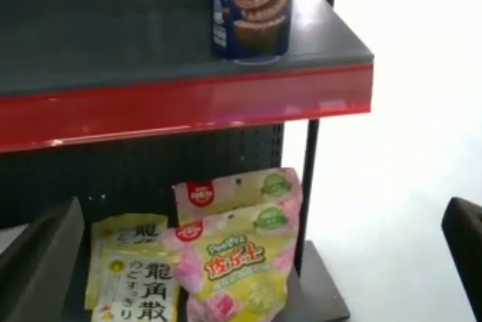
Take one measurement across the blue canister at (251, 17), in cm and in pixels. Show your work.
Physical size: about 6.2 cm
Edges: (213, 17), (291, 17)
Size in pixels = 291 - 213 = 78 px
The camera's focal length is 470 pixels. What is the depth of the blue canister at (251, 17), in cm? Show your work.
Depth = focal length * physical size / size in pixels = 470 * 6.2 / 78 = 37.4 cm
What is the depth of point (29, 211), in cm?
83.5
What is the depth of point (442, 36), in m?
2.678
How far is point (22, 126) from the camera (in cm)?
36.8
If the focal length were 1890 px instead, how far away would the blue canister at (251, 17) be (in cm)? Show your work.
Depth = focal length * physical size / size in pixels = 1890 * 6.2 / 78 = 150.2 cm
